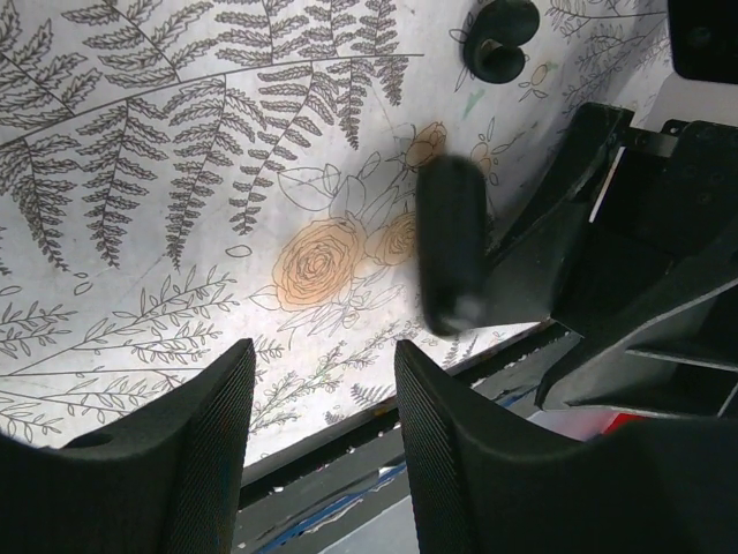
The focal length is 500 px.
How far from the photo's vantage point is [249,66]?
0.122 metres

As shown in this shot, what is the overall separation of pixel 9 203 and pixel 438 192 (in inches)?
4.88

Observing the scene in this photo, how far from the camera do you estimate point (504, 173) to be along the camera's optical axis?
0.224 m

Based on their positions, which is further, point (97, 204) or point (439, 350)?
point (439, 350)

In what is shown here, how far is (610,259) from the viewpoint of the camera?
0.228 meters

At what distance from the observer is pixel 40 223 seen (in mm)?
112

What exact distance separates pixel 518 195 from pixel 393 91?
0.357ft

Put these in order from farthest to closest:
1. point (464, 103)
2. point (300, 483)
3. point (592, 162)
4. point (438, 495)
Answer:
point (300, 483)
point (592, 162)
point (464, 103)
point (438, 495)

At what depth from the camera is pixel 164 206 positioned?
12.9 cm

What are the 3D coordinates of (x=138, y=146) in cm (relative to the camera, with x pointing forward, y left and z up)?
(11.6, 5.6, 3.2)

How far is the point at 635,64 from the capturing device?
0.238 metres

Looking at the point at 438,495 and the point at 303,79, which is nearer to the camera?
the point at 438,495

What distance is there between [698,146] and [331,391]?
0.609 ft

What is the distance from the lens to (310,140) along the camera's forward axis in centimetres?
14.7

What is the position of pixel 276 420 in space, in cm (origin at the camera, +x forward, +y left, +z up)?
(22.7, 4.3, -6.7)

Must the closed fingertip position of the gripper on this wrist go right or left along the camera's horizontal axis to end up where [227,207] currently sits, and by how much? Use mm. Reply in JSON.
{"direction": "left", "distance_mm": 29}

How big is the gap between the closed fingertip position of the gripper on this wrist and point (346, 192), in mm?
54

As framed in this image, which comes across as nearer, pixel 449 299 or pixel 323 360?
pixel 449 299

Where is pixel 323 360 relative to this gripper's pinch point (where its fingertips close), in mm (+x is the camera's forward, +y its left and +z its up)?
(73, 8, -17)

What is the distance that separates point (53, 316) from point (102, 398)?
1.56 inches

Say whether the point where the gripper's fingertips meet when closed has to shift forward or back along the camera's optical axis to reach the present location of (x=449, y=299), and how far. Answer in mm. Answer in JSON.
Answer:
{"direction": "forward", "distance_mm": 24}

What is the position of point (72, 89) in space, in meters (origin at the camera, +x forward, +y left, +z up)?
(0.101, 0.063, 0.040)

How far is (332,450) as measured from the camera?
28.5cm

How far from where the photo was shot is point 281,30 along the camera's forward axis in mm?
123

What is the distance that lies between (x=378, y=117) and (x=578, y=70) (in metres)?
0.105

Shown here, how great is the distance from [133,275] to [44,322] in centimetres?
2.6

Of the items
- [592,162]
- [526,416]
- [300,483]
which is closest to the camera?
[592,162]
